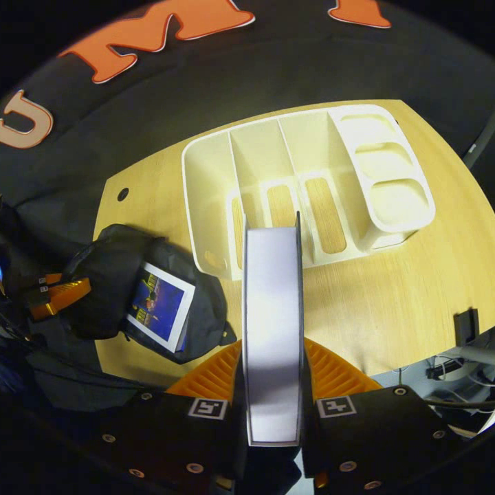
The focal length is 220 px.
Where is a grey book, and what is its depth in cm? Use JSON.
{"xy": [271, 322], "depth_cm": 11.6}
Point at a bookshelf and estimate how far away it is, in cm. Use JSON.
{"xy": [306, 179], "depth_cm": 45.1}
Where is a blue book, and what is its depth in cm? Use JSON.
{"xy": [163, 306], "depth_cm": 40.6}
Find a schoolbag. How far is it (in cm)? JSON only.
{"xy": [114, 275], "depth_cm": 35.6}
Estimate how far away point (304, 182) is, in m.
0.45
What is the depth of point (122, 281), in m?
0.38
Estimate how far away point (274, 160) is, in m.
0.40
